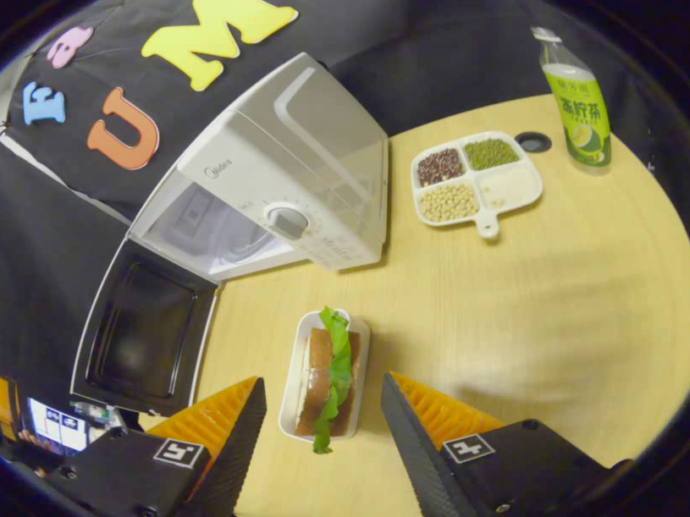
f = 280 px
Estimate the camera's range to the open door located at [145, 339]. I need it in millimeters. The depth is 381 millimeters.
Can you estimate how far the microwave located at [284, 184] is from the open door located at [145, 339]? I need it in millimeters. Close to 432 millimeters.
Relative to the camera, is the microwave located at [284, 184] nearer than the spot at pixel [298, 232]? Yes
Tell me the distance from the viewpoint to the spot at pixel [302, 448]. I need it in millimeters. The camera is 233 millimeters from the spot at pixel [302, 448].
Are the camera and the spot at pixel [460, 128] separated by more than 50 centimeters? No
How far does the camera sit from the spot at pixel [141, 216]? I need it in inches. 13.7 inches or so.
